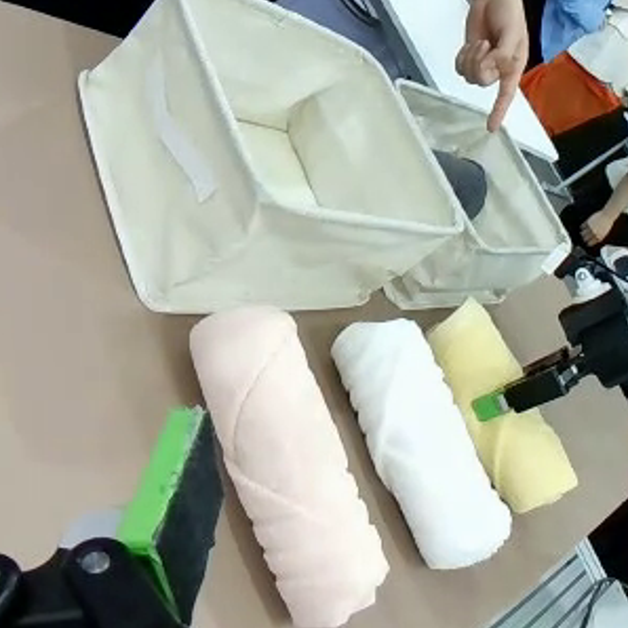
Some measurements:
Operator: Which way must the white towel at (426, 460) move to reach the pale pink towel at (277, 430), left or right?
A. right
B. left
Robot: B
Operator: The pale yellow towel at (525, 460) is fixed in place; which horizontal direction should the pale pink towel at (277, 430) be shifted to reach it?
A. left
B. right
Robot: B
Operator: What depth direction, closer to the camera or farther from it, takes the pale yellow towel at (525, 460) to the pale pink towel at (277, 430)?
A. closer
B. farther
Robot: A
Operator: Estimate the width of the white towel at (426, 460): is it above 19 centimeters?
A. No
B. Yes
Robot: A
